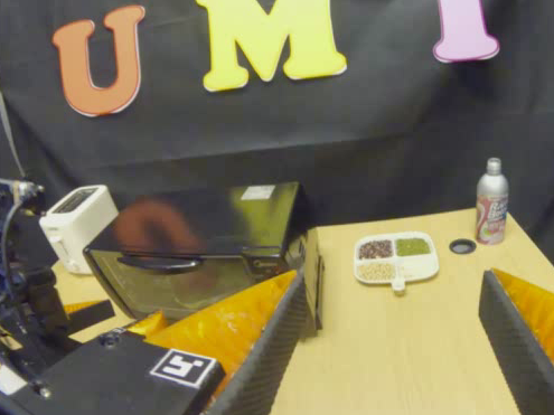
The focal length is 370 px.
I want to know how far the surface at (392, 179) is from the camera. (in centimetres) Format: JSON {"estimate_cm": 86}
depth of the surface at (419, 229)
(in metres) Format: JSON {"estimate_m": 0.74}
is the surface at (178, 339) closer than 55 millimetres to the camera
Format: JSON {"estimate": false}
